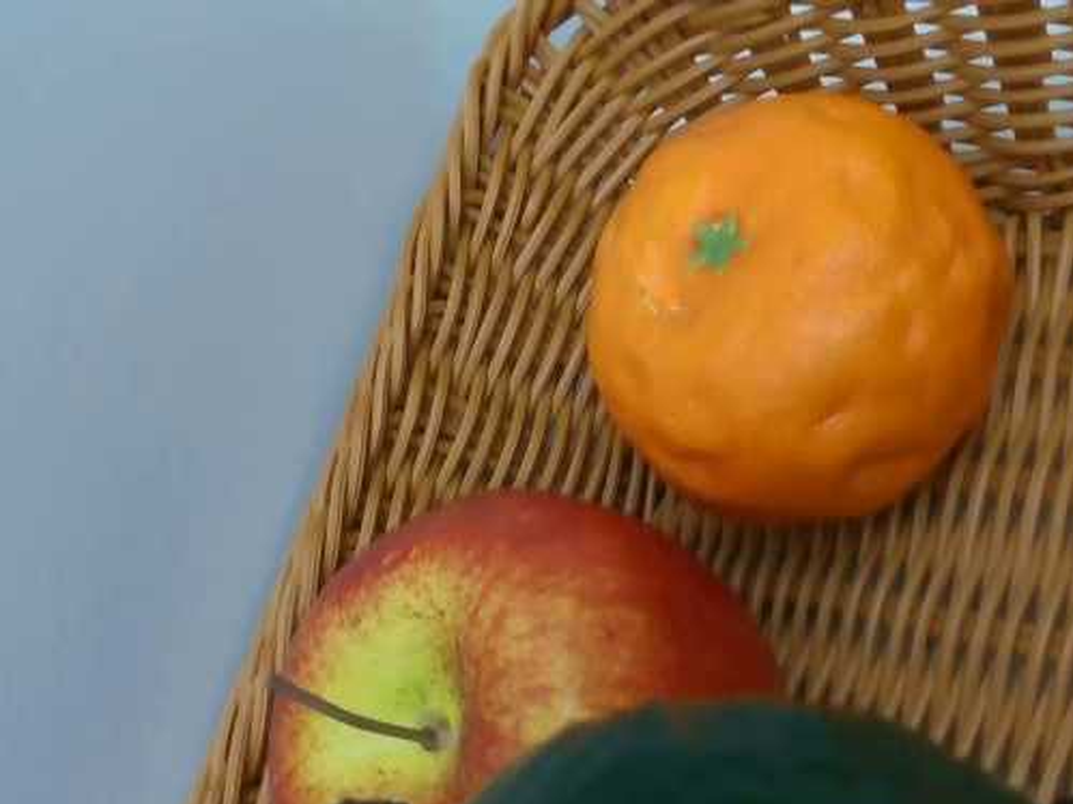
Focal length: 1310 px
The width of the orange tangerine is 0.06 meters.
